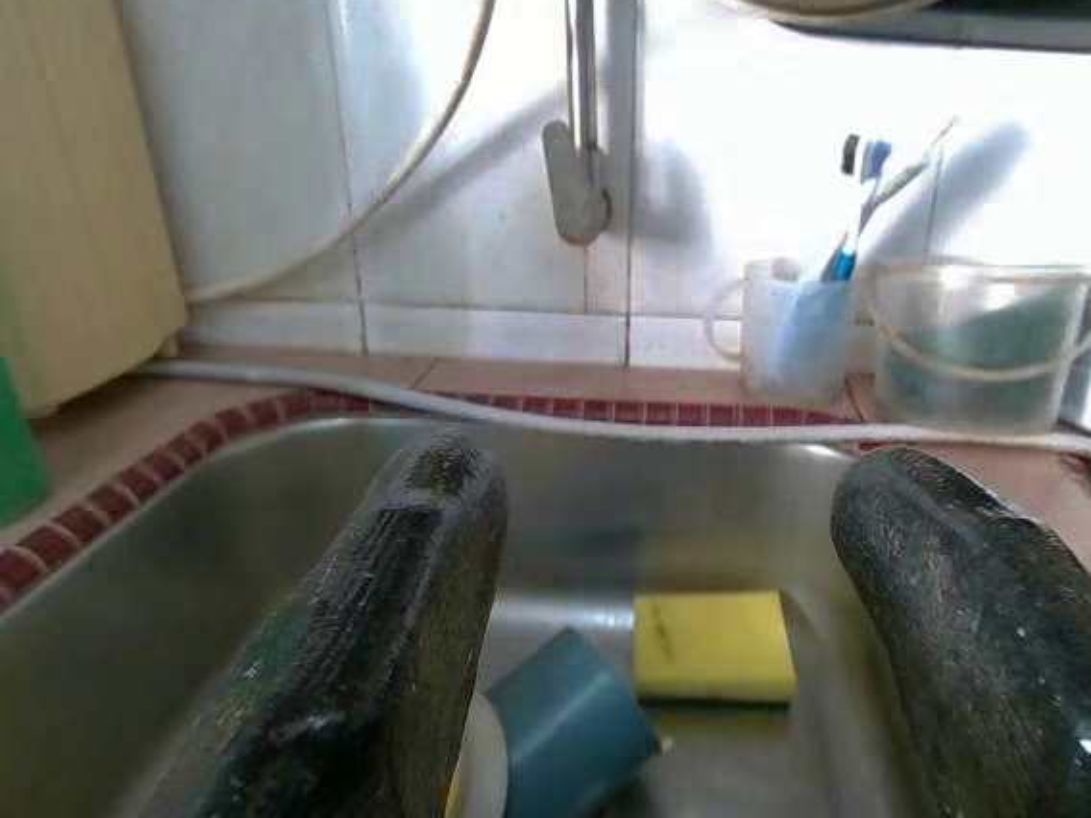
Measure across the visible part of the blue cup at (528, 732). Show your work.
Actual span: about 7.6 cm
Endpoints: (490, 690), (596, 808)
Span in the image = sqrt((596 - 490)^2 + (808 - 690)^2) = 159 px
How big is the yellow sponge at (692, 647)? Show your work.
Actual span: about 9.2 cm
Endpoints: (634, 647), (788, 647)
Span in the image = 788 - 634 = 154 px
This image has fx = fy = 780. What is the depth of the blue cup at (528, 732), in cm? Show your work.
Depth = focal length * actual span / span in the image = 780 * 7.6 / 159 = 37.3 cm
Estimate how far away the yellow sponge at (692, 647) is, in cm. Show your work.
Depth = focal length * actual span / span in the image = 780 * 9.2 / 154 = 46.6 cm
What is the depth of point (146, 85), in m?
0.494
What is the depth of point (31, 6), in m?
0.389
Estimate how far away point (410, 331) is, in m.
0.544
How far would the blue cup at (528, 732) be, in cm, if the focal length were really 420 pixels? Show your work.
Depth = focal length * actual span / span in the image = 420 * 7.6 / 159 = 20.1 cm
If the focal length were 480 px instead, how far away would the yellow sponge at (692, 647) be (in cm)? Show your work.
Depth = focal length * actual span / span in the image = 480 * 9.2 / 154 = 28.7 cm
